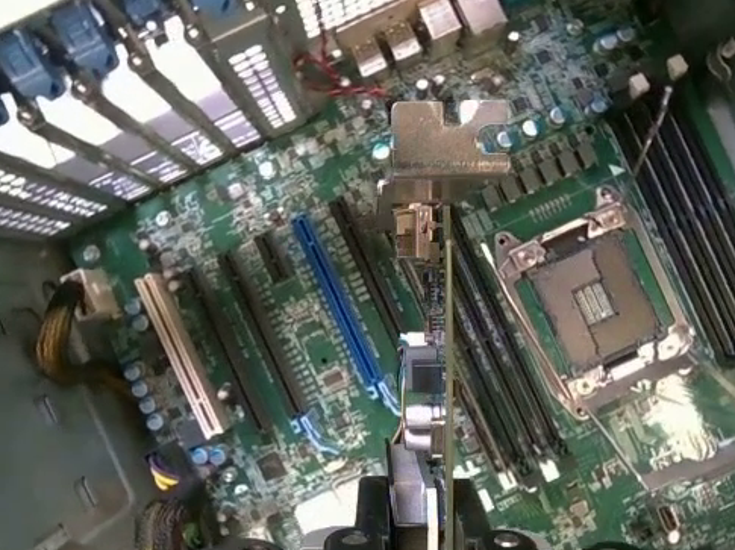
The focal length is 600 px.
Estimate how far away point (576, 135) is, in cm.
29.6
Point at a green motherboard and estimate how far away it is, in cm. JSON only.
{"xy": [268, 337], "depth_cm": 29.4}
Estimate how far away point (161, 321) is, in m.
0.29
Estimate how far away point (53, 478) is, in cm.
23.3
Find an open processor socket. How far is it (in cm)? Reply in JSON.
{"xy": [593, 297], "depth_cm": 29.5}
